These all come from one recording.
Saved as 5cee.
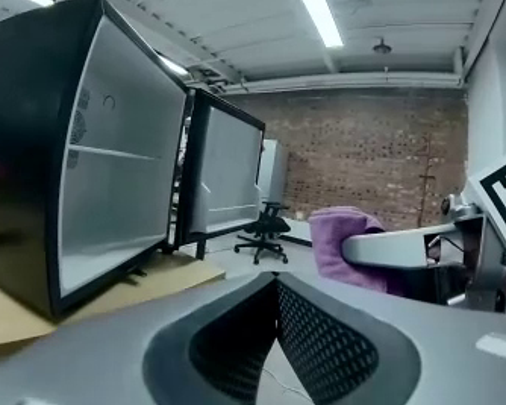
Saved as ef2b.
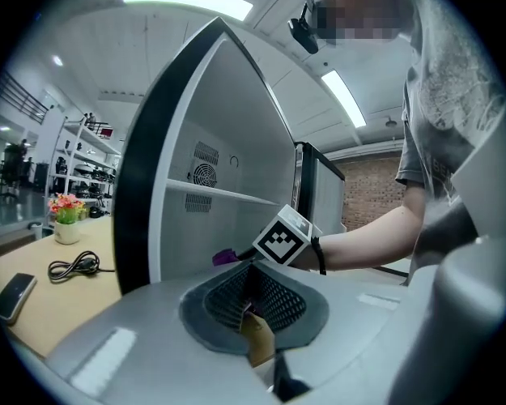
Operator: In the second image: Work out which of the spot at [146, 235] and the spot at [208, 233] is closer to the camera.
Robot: The spot at [146, 235].
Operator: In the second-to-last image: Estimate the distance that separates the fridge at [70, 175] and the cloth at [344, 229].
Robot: 1.8ft.
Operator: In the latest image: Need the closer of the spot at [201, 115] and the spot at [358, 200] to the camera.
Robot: The spot at [201, 115].
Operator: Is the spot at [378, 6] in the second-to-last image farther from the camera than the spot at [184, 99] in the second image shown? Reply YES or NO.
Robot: YES.
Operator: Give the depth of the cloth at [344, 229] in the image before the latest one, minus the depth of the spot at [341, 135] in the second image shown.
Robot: -6.9ft.
